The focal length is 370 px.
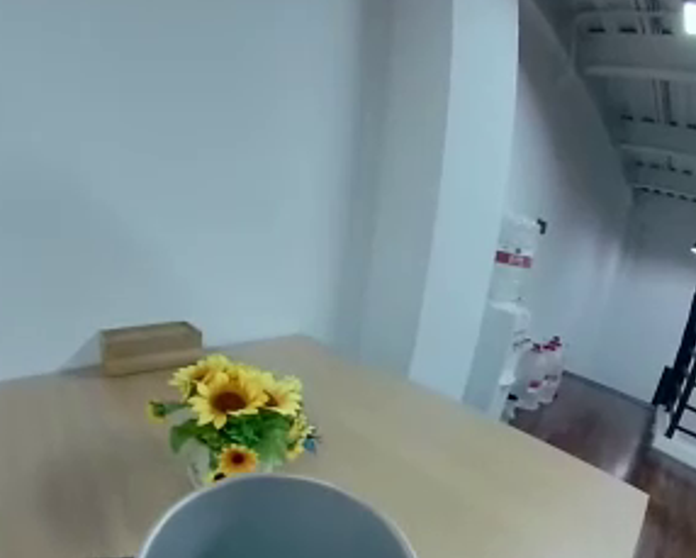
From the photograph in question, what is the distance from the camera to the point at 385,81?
4.391 feet

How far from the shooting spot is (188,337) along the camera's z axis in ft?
2.648

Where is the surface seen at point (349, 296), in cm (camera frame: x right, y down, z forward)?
(0.5, 6.0, 135.7)

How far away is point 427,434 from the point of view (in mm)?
631

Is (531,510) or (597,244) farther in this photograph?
(597,244)

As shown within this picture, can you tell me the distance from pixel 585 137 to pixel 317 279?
10.640ft

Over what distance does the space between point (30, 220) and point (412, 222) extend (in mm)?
1095

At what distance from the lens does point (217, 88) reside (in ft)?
2.983

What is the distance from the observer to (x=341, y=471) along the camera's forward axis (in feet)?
1.587

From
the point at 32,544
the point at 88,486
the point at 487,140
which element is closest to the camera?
the point at 32,544

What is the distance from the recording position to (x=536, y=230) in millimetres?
1919

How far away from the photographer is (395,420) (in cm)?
67.3

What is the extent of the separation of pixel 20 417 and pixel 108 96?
708 millimetres

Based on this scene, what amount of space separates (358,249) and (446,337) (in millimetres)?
476

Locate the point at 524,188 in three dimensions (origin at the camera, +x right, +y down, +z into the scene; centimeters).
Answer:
(114.5, -61.9, 244.0)

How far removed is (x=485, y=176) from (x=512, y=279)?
2.203 feet

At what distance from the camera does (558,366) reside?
2.914 m

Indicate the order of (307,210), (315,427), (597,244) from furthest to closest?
1. (597,244)
2. (307,210)
3. (315,427)

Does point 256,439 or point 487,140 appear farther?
point 487,140

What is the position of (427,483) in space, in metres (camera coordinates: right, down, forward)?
(0.126, 0.290, 0.483)

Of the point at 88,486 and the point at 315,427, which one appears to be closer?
the point at 88,486

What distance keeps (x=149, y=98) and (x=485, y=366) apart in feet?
5.926

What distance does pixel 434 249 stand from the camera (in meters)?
1.256
